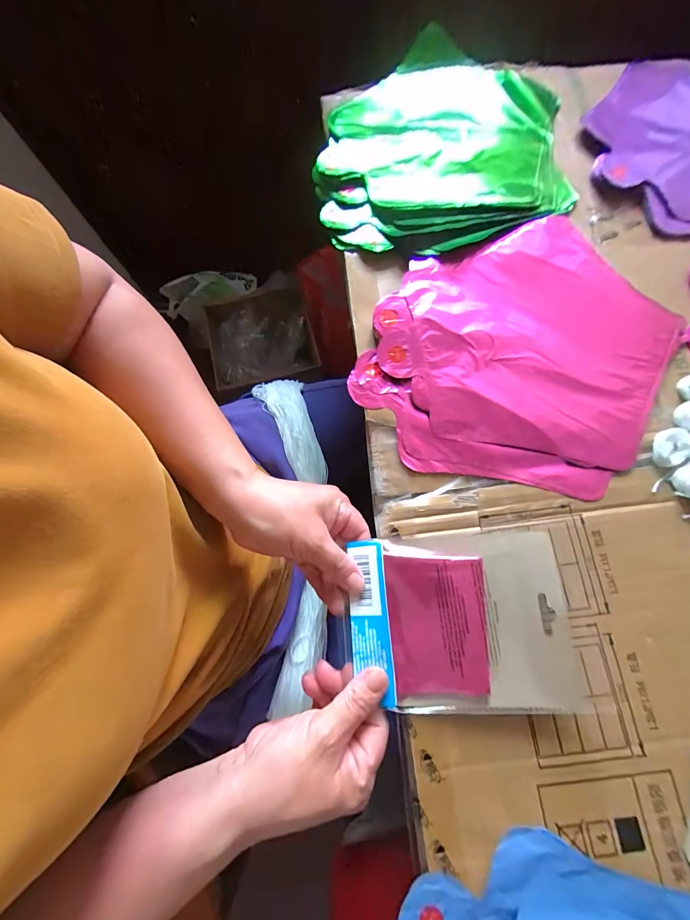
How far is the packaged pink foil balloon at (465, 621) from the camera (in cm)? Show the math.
Opposite edges: (350, 628), (570, 628)
True size ≈ 16.0 cm
Size in the image = 570 − 350 = 220 px
Focal length ≈ 350 px
Depth = focal length × true size ÷ size in the image = 350 × 16.0 ÷ 220 = 25.5 cm
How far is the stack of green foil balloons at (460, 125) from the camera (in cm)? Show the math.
Opposite edges: (314, 183), (571, 185)
True size ≈ 27.7 cm
Size in the image = √((571 − 314)² + (185 − 183)²) = 257 px
Depth = focal length × true size ÷ size in the image = 350 × 27.7 ÷ 257 = 37.7 cm
